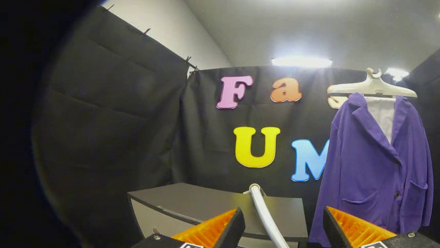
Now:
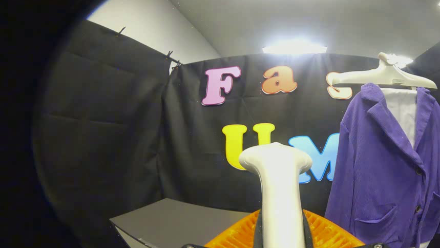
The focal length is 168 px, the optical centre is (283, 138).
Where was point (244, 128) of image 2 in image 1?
[253, 130]
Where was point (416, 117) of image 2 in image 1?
[394, 119]
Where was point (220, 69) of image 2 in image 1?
[234, 77]
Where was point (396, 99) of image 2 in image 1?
[377, 105]
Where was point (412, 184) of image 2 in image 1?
[390, 173]
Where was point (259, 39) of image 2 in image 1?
[269, 51]
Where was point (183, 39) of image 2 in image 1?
[201, 47]
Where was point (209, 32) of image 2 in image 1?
[223, 41]
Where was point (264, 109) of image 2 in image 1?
[271, 114]
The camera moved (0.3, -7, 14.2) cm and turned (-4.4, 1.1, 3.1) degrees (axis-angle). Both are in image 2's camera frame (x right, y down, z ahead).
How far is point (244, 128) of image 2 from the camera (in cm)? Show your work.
Match in image 1: (253, 130)
Lens distortion: small
With the camera's turn undone = (253, 130) rotated by (4.4, -1.1, -3.1) degrees = (249, 119)
Shift in y = 119 - 128 = -9 px, too small to triangulate
Estimated depth ~ 104.6 cm
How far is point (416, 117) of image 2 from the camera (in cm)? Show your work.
Match in image 1: (394, 119)
Lens distortion: too large to triangulate
Estimated depth ~ 37.1 cm
